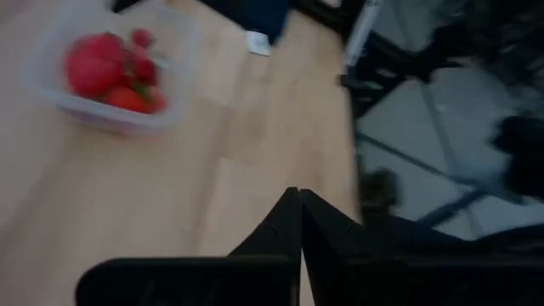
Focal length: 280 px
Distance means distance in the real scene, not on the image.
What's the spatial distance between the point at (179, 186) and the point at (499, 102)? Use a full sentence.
The Euclidean distance from the point at (179, 186) to the point at (499, 102) measures 371.1 cm.
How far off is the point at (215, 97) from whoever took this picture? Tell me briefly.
The point at (215, 97) sits 37.2 cm from the camera.
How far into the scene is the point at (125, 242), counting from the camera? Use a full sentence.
The estimated depth of the point at (125, 242) from the camera is 23.3 cm.
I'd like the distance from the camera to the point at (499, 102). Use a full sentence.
The distance between the lens and the point at (499, 102) is 293.2 cm.
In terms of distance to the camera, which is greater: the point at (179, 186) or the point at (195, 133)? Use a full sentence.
Comparing how far the point at (179, 186) and the point at (195, 133) are from the camera, the farther is the point at (195, 133).
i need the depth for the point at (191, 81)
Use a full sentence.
From the viewpoint of this photo, the point at (191, 81) is 36.7 cm away.
